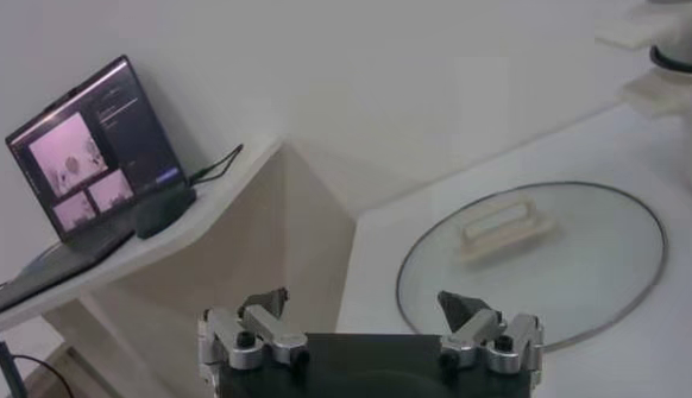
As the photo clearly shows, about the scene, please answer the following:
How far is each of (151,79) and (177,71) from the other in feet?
0.182

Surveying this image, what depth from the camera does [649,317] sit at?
30.2cm

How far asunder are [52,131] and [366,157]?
2.017ft

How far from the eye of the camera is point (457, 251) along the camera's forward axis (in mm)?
492

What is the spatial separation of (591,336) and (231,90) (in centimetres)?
63.4

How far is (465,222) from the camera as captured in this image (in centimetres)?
43.1

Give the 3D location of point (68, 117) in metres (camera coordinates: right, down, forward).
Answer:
(-0.529, -0.156, 0.743)

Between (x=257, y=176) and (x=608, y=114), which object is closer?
(x=608, y=114)

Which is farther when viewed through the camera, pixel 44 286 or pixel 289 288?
pixel 289 288

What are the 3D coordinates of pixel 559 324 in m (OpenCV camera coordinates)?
(0.184, 0.108, 0.332)

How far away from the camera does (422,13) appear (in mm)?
597

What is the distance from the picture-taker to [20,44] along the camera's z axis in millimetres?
720

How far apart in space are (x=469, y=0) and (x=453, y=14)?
1.11 inches

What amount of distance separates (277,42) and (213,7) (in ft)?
0.386

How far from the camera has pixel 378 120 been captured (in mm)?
678

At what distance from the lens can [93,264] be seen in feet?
1.662

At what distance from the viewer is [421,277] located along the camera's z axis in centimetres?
48.1

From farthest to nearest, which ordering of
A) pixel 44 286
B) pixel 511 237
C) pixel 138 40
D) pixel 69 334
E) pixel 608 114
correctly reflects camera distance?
1. pixel 69 334
2. pixel 138 40
3. pixel 608 114
4. pixel 44 286
5. pixel 511 237

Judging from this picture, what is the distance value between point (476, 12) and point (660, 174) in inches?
13.16

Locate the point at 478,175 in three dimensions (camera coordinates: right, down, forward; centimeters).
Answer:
(21.9, -3.9, 64.2)

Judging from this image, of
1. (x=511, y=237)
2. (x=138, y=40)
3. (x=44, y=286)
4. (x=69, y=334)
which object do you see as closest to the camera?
(x=511, y=237)

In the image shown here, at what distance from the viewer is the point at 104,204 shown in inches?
30.50

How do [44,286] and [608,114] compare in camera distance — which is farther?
[608,114]
